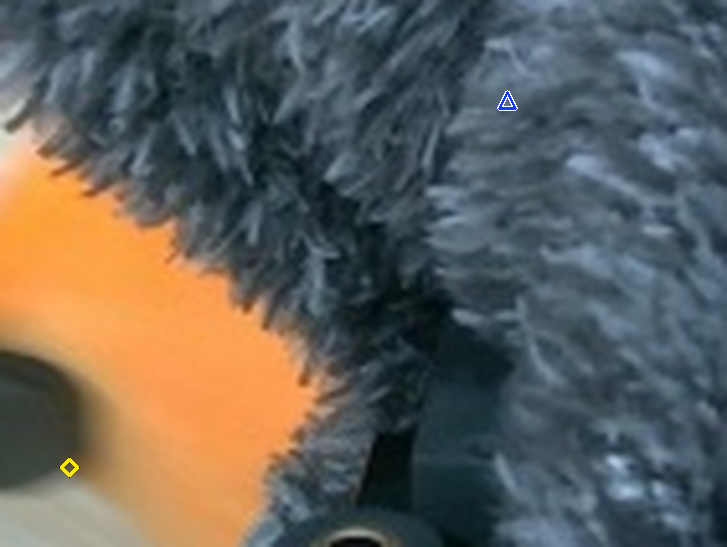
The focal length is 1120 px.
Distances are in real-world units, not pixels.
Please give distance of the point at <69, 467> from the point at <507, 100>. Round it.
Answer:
12 cm or so.
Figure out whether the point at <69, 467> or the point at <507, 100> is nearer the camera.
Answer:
Should be the point at <507, 100>.
